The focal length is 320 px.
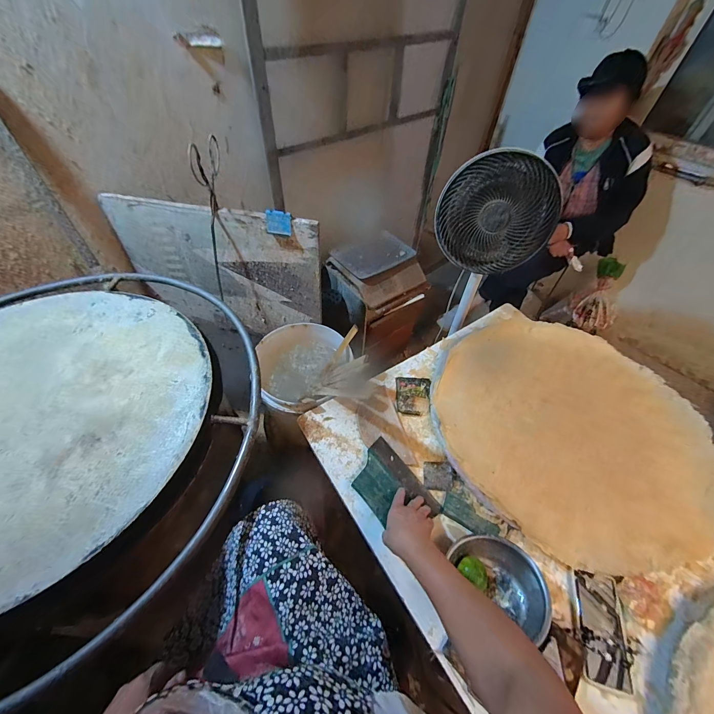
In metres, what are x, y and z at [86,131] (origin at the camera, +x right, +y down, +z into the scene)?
(-0.659, -0.548, 0.778)

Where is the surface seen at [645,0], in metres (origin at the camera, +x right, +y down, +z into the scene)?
(1.121, -1.386, 1.241)

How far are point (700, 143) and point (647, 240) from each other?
0.412 meters

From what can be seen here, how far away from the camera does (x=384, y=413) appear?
2.586 ft

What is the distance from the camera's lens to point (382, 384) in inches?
33.27

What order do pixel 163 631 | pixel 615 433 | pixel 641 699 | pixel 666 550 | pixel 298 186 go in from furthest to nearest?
pixel 298 186, pixel 163 631, pixel 615 433, pixel 666 550, pixel 641 699

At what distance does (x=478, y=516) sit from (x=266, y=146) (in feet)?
3.945

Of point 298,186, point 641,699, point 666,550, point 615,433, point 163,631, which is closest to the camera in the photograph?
point 641,699

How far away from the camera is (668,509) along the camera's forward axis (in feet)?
2.125

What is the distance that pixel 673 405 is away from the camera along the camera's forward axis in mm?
792

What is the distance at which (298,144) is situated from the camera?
3.632 ft

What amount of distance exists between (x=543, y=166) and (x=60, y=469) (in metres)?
1.106

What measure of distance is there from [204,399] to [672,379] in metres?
2.295

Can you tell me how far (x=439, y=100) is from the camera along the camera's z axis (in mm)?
1366

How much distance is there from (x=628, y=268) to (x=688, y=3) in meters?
1.013

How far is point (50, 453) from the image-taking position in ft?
1.747

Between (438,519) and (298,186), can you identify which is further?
(298,186)

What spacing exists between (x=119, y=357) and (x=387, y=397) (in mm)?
597

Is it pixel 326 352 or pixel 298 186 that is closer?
pixel 326 352

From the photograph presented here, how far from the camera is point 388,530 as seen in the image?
565 mm

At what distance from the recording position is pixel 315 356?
1.000m

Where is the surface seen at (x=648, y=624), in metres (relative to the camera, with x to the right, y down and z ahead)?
(0.511, 0.469, 0.560)
